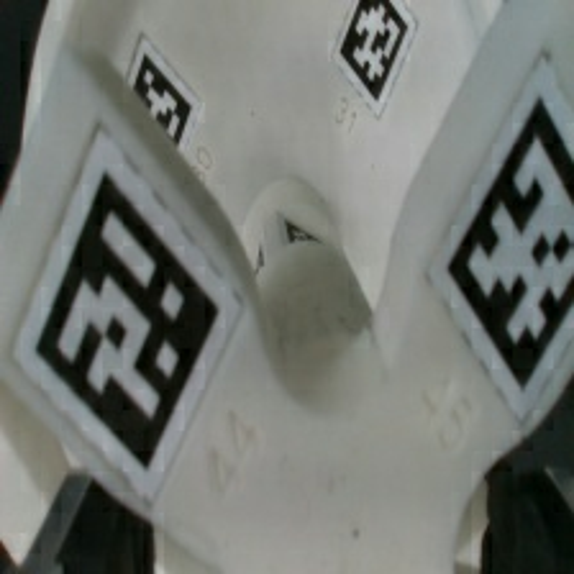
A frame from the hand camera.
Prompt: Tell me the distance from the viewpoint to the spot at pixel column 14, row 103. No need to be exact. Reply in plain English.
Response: About 16 centimetres.

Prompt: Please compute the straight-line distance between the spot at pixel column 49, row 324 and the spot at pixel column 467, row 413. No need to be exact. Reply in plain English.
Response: Roughly 7 centimetres.

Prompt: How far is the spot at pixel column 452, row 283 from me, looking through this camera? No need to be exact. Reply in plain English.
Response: About 6 centimetres from the camera.

